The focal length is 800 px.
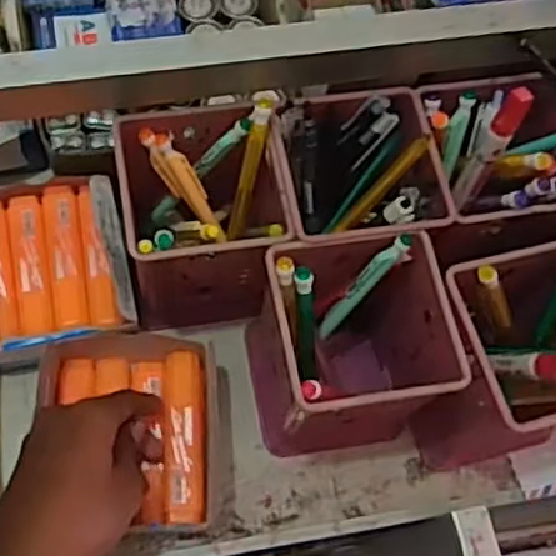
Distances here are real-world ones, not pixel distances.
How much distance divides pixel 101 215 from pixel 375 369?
0.716ft

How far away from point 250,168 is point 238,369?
0.153m

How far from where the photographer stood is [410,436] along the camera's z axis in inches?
22.66

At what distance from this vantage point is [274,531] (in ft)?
1.758

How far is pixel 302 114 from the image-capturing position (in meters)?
0.499

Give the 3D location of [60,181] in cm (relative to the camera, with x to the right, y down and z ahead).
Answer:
(-15.7, -6.9, 56.5)

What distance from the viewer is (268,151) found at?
1.629 feet

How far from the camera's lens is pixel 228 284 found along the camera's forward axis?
552 mm

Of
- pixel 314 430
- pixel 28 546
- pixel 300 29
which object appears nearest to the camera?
pixel 28 546

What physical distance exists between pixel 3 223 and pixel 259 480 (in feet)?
0.822

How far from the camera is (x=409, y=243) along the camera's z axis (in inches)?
19.34

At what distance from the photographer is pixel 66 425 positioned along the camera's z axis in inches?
17.32

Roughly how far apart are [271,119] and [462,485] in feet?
0.919

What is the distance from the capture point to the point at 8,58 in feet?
1.454

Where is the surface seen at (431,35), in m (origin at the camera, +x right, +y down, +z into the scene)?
(0.095, -0.150, 0.496)

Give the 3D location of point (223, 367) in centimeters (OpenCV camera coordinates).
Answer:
(-4.0, 6.3, 57.2)

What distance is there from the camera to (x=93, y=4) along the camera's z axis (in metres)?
0.607

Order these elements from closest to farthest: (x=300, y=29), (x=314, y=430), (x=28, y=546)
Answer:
(x=28, y=546) < (x=300, y=29) < (x=314, y=430)

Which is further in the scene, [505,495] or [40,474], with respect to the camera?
[505,495]

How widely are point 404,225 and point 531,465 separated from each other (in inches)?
8.34

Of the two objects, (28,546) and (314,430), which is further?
(314,430)

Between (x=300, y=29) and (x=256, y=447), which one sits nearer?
(x=300, y=29)

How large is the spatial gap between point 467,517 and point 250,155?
0.266 m
